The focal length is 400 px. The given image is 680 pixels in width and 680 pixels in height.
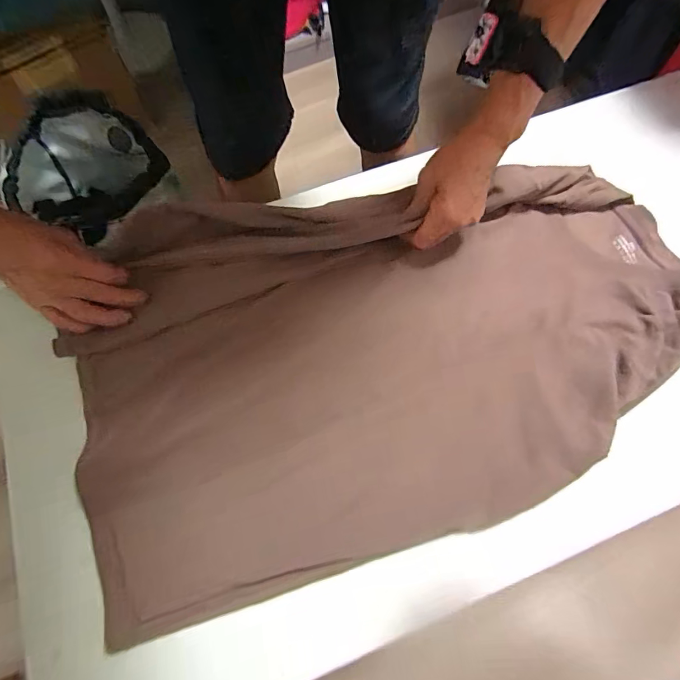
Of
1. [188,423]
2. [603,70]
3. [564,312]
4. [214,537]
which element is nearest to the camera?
[214,537]

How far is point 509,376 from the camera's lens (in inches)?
16.20

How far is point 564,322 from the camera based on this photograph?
1.425ft

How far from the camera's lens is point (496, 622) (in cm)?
84.8

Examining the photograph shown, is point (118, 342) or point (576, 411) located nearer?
point (576, 411)

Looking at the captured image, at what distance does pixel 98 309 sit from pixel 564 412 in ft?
1.625

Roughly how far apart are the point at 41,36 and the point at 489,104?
1.120 m

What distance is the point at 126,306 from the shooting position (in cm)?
44.5

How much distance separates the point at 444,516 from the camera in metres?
0.349

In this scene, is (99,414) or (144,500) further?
(99,414)

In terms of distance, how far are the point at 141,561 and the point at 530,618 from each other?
2.821ft

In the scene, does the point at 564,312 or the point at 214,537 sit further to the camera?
the point at 564,312

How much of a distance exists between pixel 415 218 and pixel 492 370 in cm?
18.3

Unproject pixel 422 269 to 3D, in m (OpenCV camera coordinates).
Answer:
(0.098, -0.080, 0.473)

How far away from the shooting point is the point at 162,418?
405 millimetres

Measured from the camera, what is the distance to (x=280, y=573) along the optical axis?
340 mm

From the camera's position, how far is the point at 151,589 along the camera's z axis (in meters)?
0.335

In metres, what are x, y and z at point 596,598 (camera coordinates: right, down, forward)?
(0.521, 0.526, 0.764)

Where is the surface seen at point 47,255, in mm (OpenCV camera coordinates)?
(-293, -83, 409)

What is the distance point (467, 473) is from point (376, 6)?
560 mm

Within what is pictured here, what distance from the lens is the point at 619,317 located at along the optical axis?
439 mm

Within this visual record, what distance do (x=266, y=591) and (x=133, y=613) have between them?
112 mm

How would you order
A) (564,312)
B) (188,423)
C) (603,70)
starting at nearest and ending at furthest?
(188,423) → (564,312) → (603,70)
